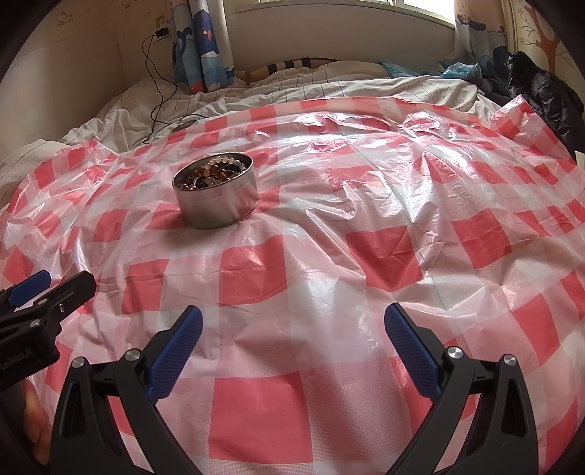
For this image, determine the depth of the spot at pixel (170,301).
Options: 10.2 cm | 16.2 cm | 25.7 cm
16.2 cm
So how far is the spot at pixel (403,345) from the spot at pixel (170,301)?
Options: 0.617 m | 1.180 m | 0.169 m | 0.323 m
0.169 m
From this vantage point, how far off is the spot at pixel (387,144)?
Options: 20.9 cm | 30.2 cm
30.2 cm
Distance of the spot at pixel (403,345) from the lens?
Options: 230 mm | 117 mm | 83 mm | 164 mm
83 mm
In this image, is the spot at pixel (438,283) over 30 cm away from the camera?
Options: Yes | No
No
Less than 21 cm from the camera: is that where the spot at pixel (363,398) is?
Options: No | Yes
Yes
